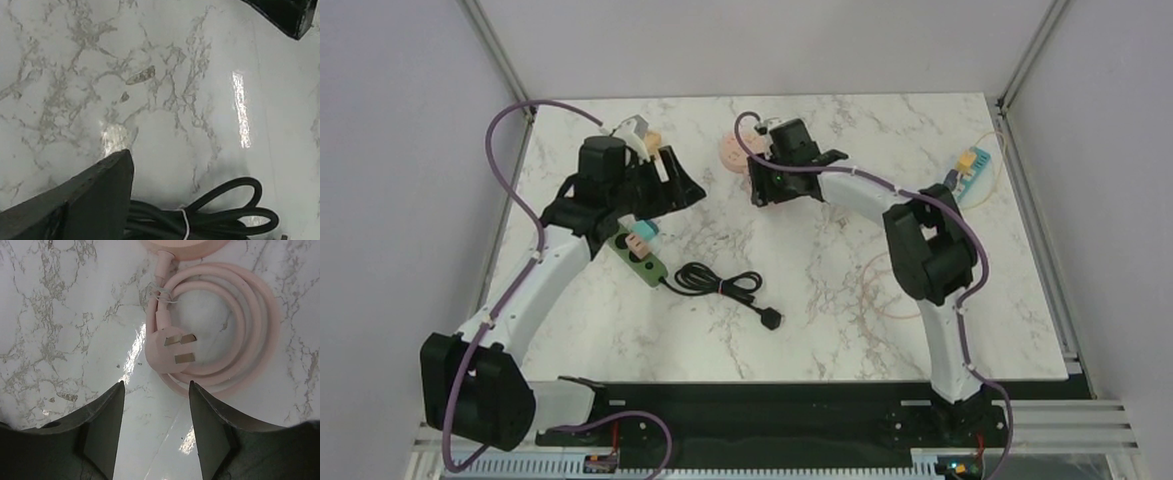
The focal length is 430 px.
Report the depth value at the point at (103, 125). I need it in cm. That's 33.0 centimeters.
Report the depth value at the point at (94, 61). I need it in cm. That's 32.6 centimeters.
Report the depth value at the point at (276, 203). I need it in cm. That's 39.8 centimeters.
Report the depth value at the point at (296, 57). I need it in cm. That's 40.1 centimeters.
Report the depth value at the point at (13, 58). I need it in cm. That's 30.5 centimeters.
Report the depth value at the point at (65, 46). I need it in cm. That's 31.7 centimeters.
